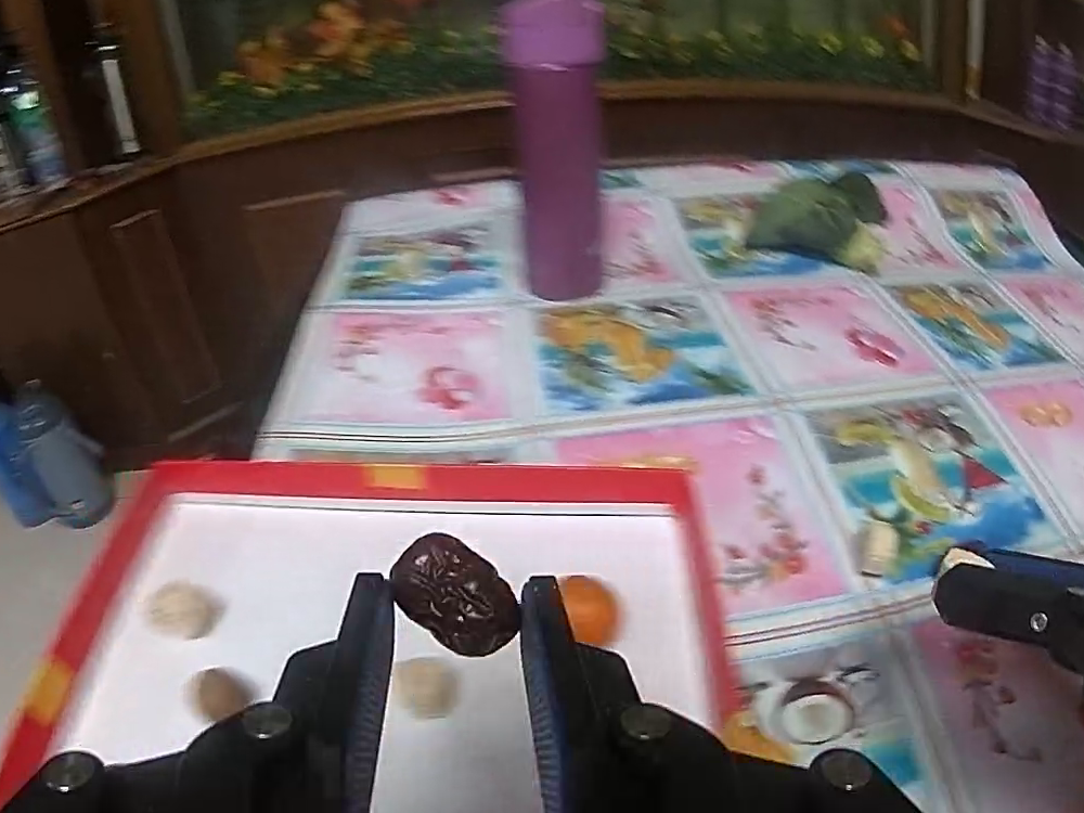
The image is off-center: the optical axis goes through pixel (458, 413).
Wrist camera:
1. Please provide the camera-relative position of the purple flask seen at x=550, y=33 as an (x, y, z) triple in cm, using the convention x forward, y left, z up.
(36.2, -5.8, 24.0)
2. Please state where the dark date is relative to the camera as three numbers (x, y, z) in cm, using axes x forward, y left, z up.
(11.9, 0.3, -2.9)
